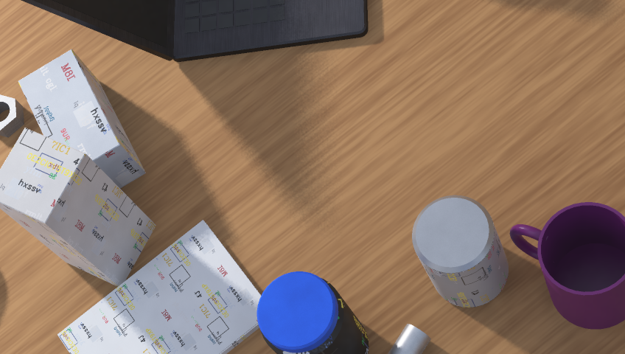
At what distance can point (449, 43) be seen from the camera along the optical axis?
1.483 metres

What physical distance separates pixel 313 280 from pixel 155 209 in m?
0.278

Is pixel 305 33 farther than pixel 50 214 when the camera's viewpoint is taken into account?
Yes

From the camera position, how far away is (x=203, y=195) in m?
1.487

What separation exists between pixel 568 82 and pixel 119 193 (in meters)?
0.456

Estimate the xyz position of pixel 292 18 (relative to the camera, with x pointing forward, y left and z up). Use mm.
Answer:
(1527, 21, 167)

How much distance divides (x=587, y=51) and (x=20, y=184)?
0.570m

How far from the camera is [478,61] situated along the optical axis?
4.812 ft

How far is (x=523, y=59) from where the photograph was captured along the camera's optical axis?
145.5cm

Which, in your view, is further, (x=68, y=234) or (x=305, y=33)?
(x=305, y=33)

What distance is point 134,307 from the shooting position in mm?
1447

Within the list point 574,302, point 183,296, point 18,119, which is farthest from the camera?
point 18,119

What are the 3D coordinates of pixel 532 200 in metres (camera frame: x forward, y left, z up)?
(1.395, -0.212, -0.023)

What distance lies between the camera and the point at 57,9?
1.449 meters

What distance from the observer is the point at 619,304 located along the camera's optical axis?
1.283 metres

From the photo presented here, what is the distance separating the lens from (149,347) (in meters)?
1.426

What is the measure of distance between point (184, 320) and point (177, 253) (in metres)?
0.072

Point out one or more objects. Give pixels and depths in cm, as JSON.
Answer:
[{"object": "can", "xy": [461, 251], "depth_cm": 127.6}, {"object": "mug", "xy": [581, 262], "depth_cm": 135.5}]
